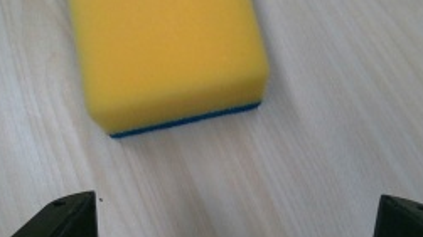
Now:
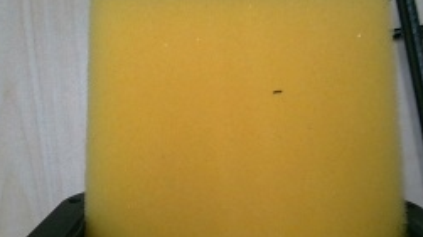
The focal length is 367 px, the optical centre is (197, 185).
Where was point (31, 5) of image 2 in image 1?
out of view
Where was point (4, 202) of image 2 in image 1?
out of view
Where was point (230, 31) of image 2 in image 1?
out of view
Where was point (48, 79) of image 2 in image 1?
out of view
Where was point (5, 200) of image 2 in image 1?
out of view
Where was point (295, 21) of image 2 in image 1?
out of view
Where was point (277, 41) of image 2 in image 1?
out of view
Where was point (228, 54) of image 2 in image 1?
out of view
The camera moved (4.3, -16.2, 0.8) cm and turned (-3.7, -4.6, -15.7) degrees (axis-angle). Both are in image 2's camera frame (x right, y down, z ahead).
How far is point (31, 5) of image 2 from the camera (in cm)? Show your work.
Match in image 1: out of view, so can't triangulate
Depth ≈ 18.2 cm
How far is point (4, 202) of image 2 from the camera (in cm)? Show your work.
Match in image 1: out of view, so can't triangulate
Depth ≈ 17.2 cm
